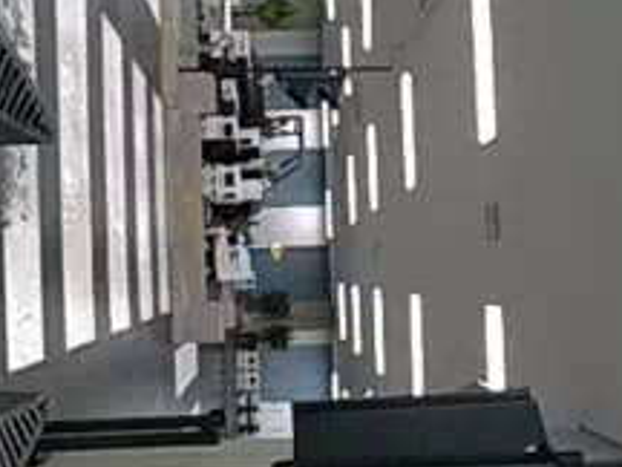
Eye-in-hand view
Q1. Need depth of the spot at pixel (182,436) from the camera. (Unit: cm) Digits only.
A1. 238.2

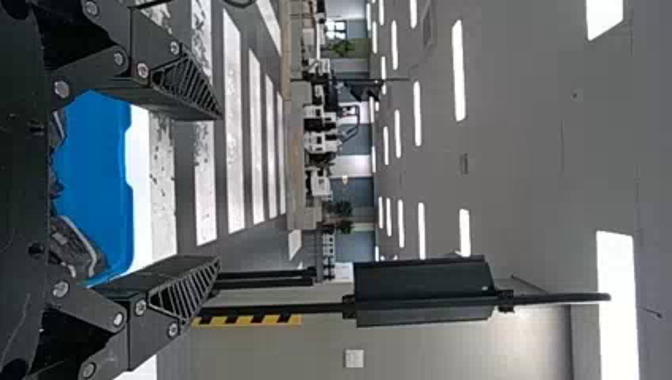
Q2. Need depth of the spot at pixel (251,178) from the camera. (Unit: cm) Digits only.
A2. 419.8

